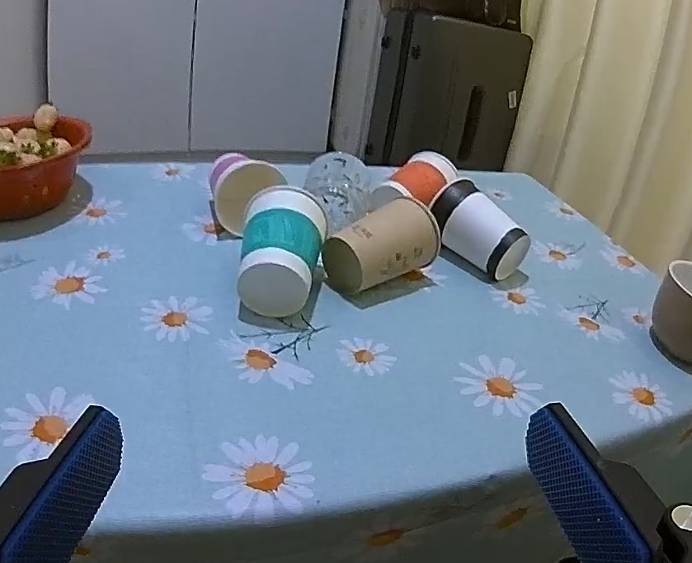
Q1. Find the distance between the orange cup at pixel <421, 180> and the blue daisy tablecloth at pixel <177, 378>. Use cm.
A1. 33.4 centimetres.

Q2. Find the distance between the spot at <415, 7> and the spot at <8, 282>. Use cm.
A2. 133.4 centimetres.

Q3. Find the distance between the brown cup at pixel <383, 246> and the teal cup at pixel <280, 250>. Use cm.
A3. 9.3 centimetres.

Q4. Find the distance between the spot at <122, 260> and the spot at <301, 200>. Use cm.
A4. 17.1 centimetres.

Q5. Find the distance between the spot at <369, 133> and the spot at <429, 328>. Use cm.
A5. 129.8 centimetres.

